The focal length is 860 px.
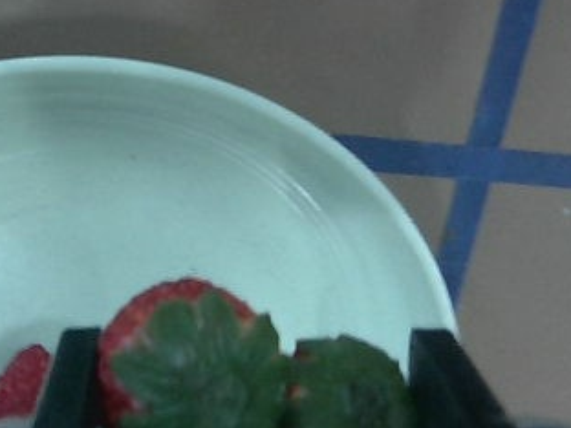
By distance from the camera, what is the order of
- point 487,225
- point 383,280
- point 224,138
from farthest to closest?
1. point 487,225
2. point 383,280
3. point 224,138

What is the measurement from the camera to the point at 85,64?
184 millimetres

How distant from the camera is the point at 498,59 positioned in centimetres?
22.9

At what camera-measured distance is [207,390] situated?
0.444 ft

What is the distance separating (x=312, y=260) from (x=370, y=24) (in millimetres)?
64

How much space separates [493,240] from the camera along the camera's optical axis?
0.830ft

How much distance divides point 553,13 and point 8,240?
0.153 m

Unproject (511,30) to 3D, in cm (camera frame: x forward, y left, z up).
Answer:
(22.6, -5.8, 4.8)

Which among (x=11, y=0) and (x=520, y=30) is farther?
(x=520, y=30)

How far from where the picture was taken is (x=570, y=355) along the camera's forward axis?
0.277 meters

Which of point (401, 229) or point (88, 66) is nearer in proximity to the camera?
point (88, 66)

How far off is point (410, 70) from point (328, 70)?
0.022 m

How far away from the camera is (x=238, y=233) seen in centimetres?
22.8

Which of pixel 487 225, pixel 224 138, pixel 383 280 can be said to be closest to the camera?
pixel 224 138

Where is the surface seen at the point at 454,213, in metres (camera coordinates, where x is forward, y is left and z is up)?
(0.247, -0.047, 0.000)

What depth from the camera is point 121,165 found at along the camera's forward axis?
0.212 meters

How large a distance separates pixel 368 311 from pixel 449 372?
9.8 centimetres

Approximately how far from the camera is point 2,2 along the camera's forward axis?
195 mm

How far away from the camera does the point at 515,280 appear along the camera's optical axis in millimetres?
261

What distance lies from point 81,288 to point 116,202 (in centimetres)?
2.7

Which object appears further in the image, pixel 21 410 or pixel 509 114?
pixel 509 114

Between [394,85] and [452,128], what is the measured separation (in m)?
0.022

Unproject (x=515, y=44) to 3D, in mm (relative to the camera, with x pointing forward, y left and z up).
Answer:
(228, -60, 44)
